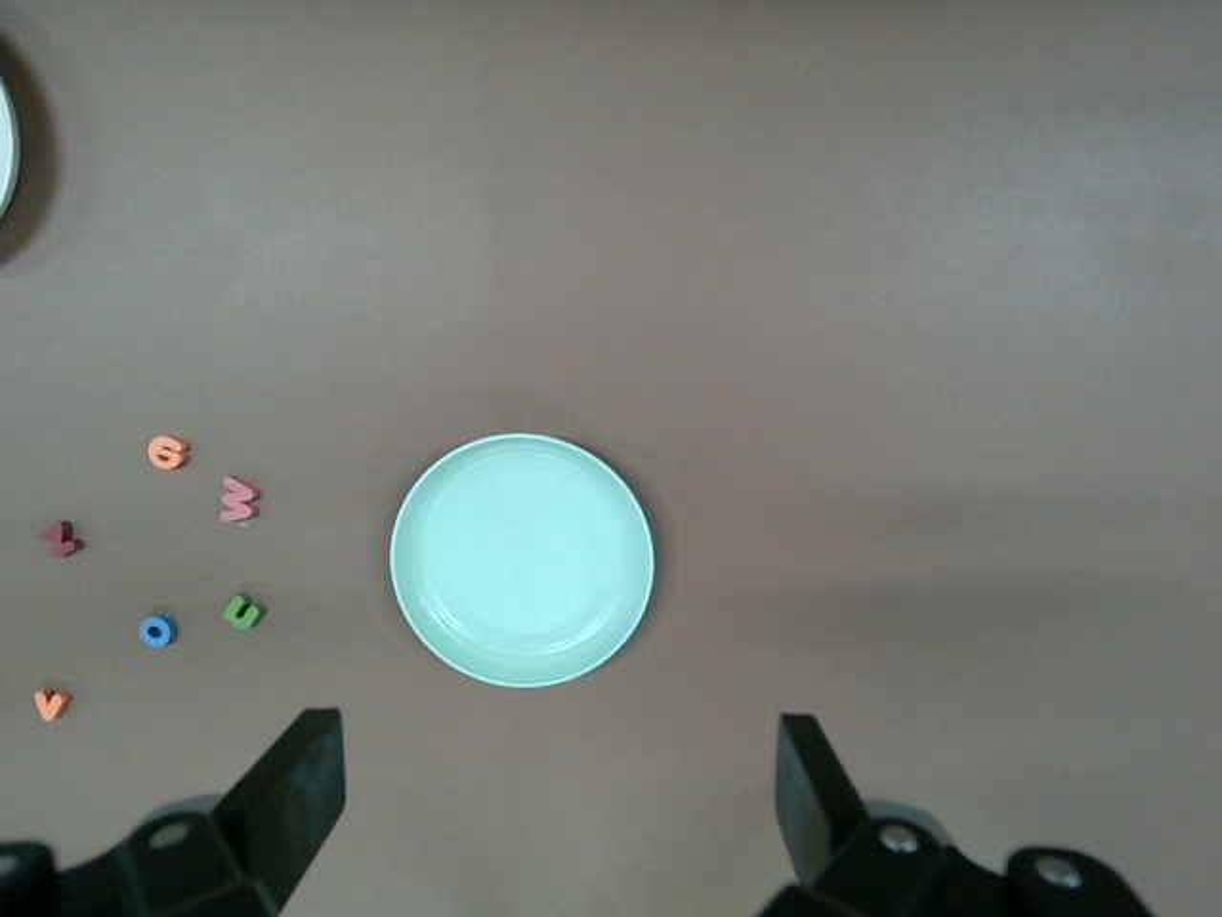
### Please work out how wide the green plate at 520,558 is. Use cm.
About 20.0 centimetres

